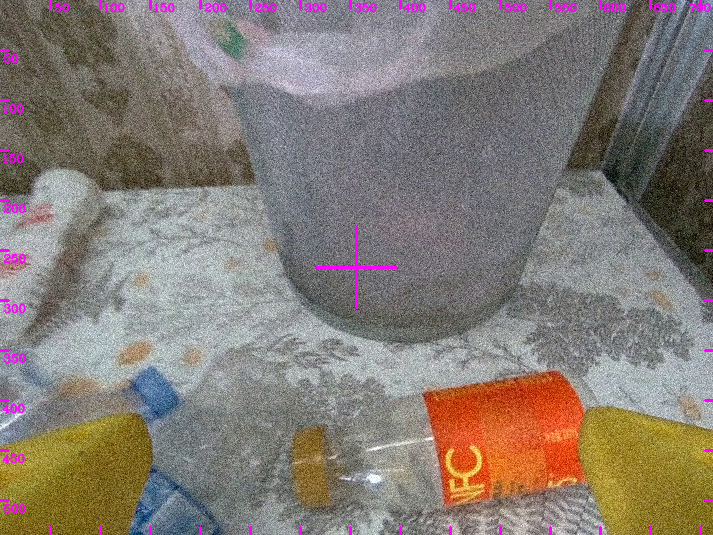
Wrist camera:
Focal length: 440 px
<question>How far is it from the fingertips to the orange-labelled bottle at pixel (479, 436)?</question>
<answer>13.8 cm</answer>
